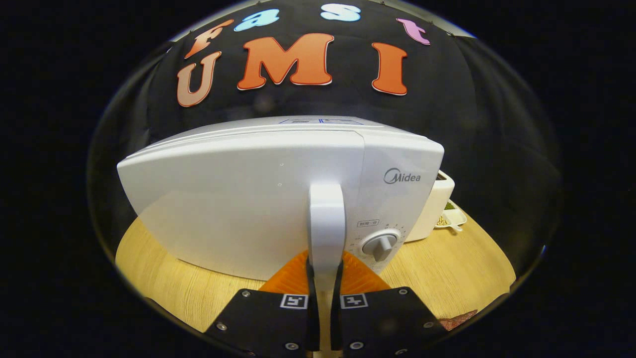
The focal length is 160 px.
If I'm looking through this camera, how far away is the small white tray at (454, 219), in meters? 0.329 meters.
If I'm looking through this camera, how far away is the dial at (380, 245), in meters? 0.133 meters.
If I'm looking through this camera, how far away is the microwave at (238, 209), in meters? 0.111 meters.
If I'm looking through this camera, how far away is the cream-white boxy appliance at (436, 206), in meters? 0.241 meters.
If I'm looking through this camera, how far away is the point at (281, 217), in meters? 0.117 meters.
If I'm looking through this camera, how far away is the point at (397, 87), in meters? 0.460 meters.
